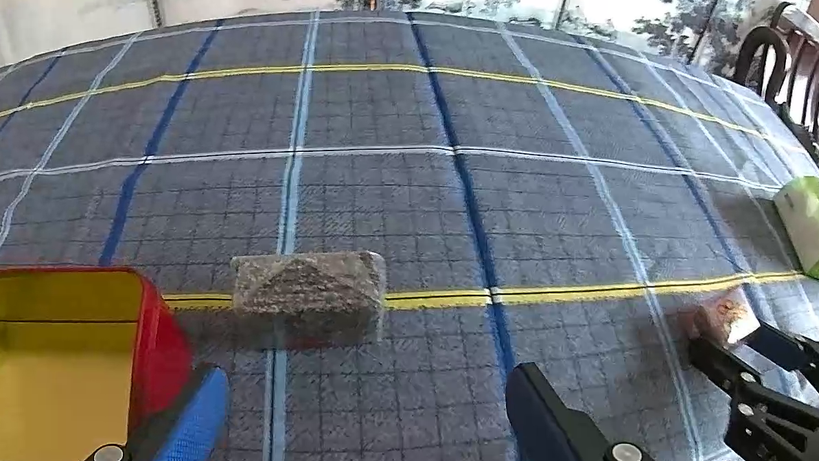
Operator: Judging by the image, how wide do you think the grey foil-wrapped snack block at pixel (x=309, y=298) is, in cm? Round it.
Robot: Close to 4 centimeters.
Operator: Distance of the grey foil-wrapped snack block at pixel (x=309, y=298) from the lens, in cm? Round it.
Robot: It's roughly 16 centimeters from the lens.
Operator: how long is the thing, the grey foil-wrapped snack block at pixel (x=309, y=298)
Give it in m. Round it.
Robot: I'd guess 0.06 meters.
